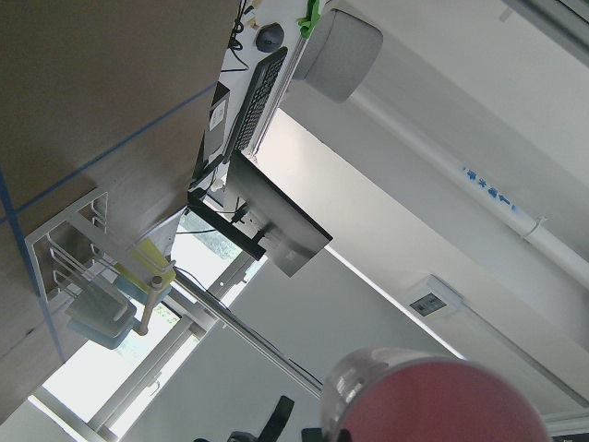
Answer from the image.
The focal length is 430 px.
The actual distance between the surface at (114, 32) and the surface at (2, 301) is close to 44.5 centimeters.
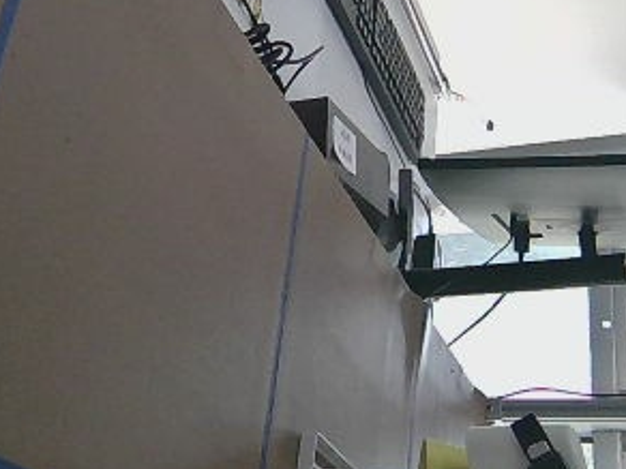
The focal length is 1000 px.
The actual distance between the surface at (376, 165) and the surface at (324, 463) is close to 46.7 centimeters.
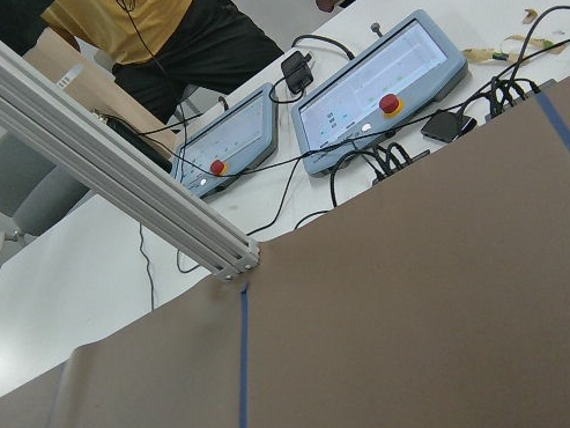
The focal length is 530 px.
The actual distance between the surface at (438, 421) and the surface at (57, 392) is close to 64.5 centimeters.
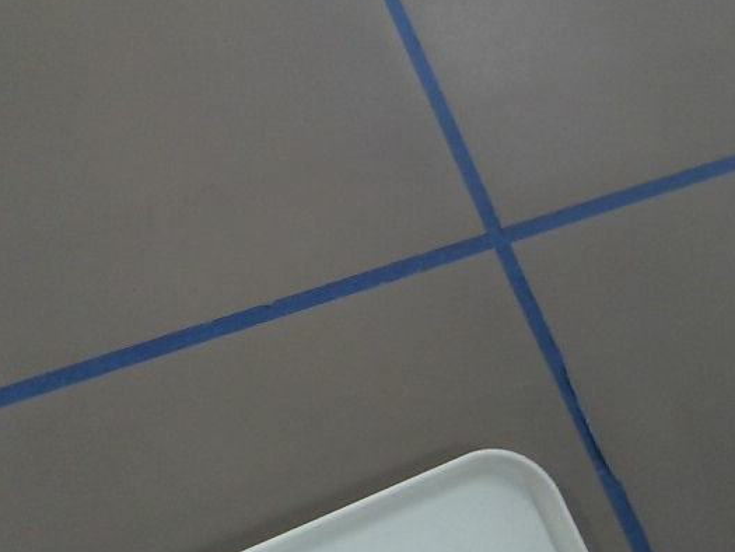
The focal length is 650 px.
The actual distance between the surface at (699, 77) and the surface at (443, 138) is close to 17.5 centimeters.
